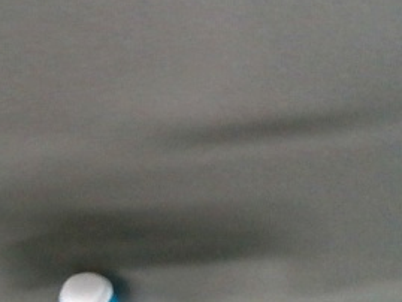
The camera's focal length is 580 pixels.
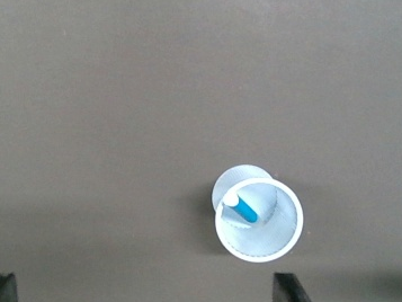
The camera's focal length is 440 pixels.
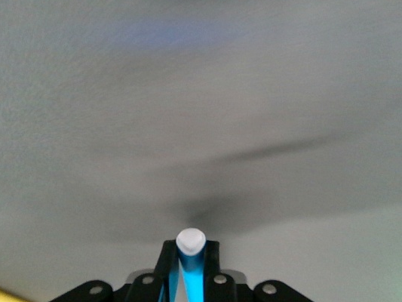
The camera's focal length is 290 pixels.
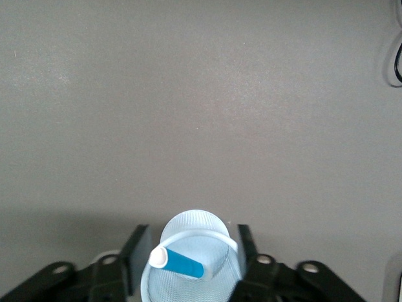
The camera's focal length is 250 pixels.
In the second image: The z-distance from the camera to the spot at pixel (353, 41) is 0.531m.
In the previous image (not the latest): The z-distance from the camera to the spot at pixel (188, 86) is 0.109m.
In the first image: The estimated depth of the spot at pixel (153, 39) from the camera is 0.117m.
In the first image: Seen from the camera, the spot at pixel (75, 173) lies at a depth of 0.140m.
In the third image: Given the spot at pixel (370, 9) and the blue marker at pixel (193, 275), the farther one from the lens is the blue marker at pixel (193, 275).
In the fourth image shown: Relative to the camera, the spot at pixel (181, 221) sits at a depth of 0.274m.
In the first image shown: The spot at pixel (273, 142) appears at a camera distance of 0.138m.
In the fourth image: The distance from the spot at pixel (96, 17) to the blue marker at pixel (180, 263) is 0.277m.
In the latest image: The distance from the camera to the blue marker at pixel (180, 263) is 0.195m.
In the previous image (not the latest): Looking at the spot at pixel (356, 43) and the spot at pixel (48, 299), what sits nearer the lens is the spot at pixel (356, 43).
